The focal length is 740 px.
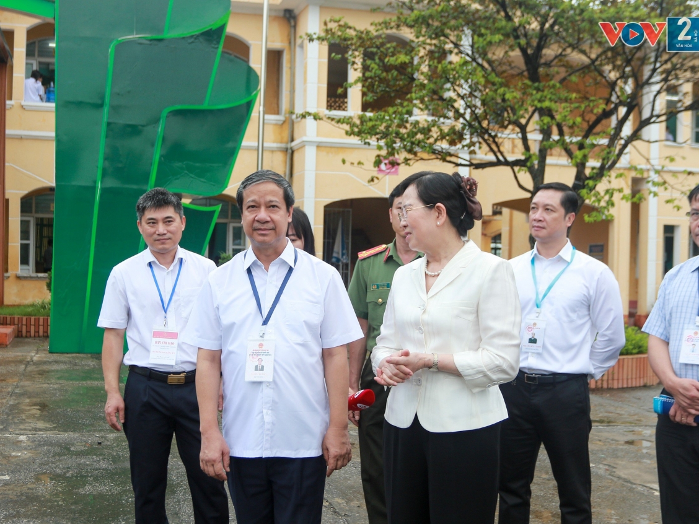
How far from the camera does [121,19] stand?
9.39m

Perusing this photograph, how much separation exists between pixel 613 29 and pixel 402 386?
294 inches

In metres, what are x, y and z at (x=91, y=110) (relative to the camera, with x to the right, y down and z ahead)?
(-3.26, -1.91, 9.37)

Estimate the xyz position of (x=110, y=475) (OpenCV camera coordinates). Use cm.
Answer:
(-154, 138, 480)

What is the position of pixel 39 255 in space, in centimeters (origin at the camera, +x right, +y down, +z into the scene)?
(-683, -14, 1633)

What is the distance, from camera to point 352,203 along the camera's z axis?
63.7 ft

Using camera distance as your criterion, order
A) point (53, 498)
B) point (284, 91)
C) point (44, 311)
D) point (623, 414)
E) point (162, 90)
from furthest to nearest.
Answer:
point (284, 91) → point (44, 311) → point (162, 90) → point (623, 414) → point (53, 498)

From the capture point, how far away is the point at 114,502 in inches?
170

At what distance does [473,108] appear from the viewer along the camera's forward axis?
10028 mm

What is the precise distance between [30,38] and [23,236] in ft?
14.2

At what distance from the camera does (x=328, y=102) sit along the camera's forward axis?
16.4 m

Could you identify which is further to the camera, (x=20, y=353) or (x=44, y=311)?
(x=44, y=311)

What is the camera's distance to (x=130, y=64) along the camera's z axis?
9.42m

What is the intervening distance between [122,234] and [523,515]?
7.09m

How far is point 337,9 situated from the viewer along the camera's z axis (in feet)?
51.4

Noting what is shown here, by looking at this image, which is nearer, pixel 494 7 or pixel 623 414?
pixel 623 414

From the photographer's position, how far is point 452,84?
9.59 m

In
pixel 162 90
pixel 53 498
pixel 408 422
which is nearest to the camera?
pixel 408 422

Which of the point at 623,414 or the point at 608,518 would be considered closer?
the point at 608,518

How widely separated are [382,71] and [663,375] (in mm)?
7678

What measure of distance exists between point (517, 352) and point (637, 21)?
7070 millimetres

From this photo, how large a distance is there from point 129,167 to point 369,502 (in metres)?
6.88

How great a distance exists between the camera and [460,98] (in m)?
9.85
